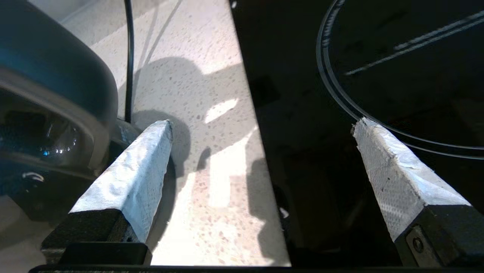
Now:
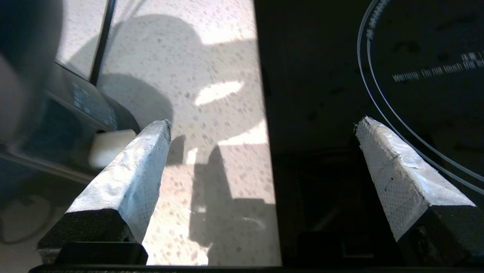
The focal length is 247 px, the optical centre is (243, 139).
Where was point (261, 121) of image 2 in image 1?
[255, 126]
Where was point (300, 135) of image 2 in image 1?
[283, 131]
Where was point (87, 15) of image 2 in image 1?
[113, 69]
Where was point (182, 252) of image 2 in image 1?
[212, 230]
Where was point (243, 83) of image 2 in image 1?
[238, 100]
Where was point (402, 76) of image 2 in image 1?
[352, 72]
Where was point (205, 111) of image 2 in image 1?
[213, 127]
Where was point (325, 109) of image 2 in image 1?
[299, 108]
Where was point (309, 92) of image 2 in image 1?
[286, 97]
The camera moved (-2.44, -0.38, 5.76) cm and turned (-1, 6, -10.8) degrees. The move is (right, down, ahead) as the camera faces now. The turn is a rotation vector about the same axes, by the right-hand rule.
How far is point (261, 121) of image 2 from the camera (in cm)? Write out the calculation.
Same point in image 1: (255, 126)
Lens distortion: small
With the camera's turn undone = (255, 126) rotated by (1, -6, 10.8) degrees = (232, 122)
Shift in x = 232 - 261 = -29 px
Pixels from centre = 232 - 243 = -11 px
Depth = (focal length · move right - pixels from centre · move ahead) / shift = (247 · (-2.44) - (-11) · 5.76) / (-29) = (-602.68 - (-63.36)) / (-29) = -539.32 / (-29) = 18.6 cm
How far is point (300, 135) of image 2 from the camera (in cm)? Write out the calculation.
Same point in image 1: (283, 131)
Lens distortion: small
With the camera's turn undone = (283, 131) rotated by (1, -6, 10.8) degrees = (258, 132)
Shift in x = 258 - 300 = -42 px
Pixels from centre = 258 - 243 = 15 px
Depth = (focal length · move right - pixels from centre · move ahead) / shift = (247 · (-2.44) - 15 · 5.76) / (-42) = (-602.68 - 86.4) / (-42) = -689.08 / (-42) = 16.4 cm
